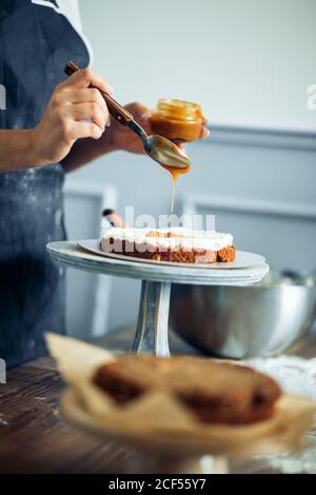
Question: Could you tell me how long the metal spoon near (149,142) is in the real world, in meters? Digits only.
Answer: 0.232

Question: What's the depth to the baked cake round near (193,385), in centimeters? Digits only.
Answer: 98.1

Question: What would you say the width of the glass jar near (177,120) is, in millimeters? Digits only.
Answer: 78

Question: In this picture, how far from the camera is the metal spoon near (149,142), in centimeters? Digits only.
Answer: 148.9

